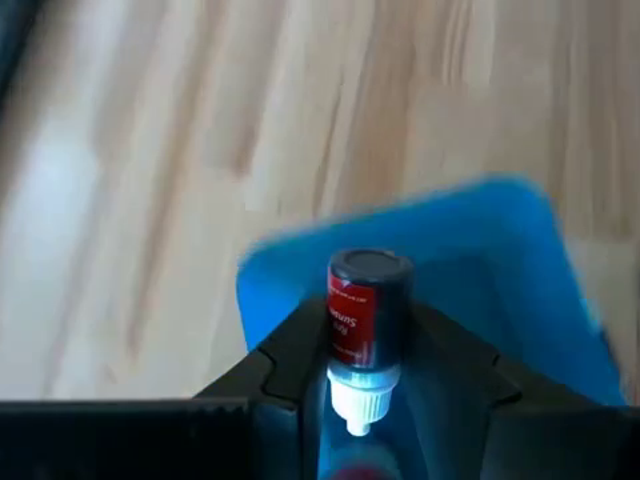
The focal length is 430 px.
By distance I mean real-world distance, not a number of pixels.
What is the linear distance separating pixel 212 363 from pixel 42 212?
154 mm

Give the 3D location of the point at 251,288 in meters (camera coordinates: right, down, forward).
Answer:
(-0.028, 0.020, 0.178)

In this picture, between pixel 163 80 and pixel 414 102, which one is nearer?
pixel 414 102

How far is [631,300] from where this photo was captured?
0.208 m

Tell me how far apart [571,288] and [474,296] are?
0.209ft

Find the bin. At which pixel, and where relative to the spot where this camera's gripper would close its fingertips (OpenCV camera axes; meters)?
(464, 254), offset (0.061, -0.013, 0.111)

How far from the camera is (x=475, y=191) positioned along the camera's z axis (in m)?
0.171

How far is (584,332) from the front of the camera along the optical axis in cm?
15.4

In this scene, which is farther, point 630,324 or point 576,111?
point 576,111

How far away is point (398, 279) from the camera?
87 millimetres

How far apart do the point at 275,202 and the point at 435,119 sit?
0.106m

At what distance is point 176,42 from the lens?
30.1 cm

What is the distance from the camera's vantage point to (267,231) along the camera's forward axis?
0.253 m

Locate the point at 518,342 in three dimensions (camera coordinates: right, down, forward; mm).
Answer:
(97, 50, 208)

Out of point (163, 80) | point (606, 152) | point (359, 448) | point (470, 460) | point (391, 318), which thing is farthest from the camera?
point (163, 80)

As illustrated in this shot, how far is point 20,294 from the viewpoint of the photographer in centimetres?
26.9

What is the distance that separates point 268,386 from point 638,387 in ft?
0.701

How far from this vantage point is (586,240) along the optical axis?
8.65 inches
